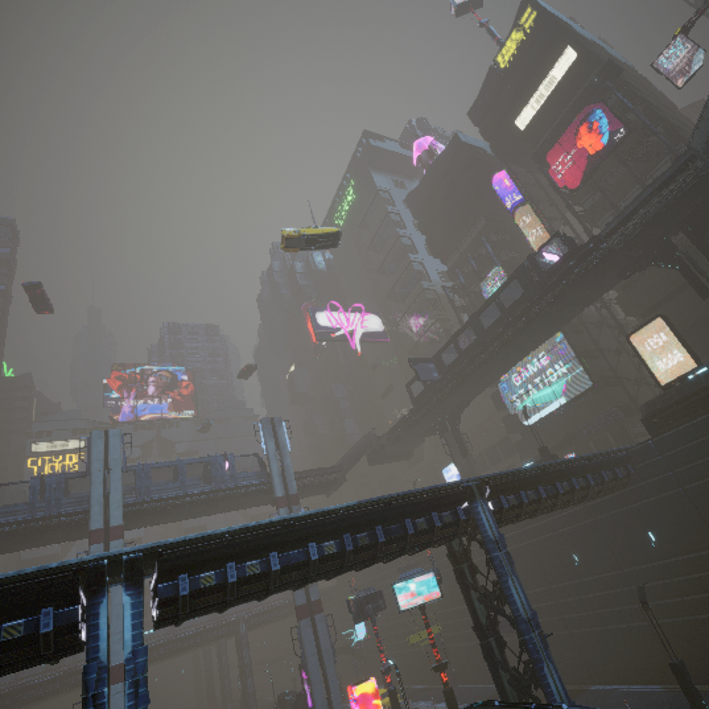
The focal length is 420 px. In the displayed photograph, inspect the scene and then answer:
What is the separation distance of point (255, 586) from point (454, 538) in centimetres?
854

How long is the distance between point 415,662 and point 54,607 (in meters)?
43.3

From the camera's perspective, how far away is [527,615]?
16.0 metres

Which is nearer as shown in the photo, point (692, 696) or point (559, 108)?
point (692, 696)

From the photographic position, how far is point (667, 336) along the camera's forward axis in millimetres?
32616

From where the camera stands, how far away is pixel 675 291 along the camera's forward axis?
1292 inches

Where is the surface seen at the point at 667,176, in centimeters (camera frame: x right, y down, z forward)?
(1757, -997, 2315)

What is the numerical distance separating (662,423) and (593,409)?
14.5 metres

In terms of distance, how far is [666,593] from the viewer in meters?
22.6

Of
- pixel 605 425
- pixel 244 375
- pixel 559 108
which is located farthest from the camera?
pixel 244 375

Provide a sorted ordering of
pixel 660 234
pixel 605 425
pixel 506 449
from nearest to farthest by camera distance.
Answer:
pixel 660 234 < pixel 605 425 < pixel 506 449

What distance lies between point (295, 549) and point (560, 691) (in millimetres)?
11046

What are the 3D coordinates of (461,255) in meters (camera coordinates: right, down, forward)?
(13.82, -12.63, 53.84)

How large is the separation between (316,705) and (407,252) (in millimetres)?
60181

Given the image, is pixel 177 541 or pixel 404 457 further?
pixel 404 457

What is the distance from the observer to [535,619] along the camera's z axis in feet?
52.2

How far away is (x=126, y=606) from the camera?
11473 millimetres

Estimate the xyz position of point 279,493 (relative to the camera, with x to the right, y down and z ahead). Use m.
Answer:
(-6.79, 12.73, 38.72)

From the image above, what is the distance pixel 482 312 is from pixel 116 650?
119 feet

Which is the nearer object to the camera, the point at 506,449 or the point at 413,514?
the point at 413,514

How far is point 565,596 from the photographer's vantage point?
1100 inches

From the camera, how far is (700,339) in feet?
98.9

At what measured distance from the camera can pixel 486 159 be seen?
52.5m
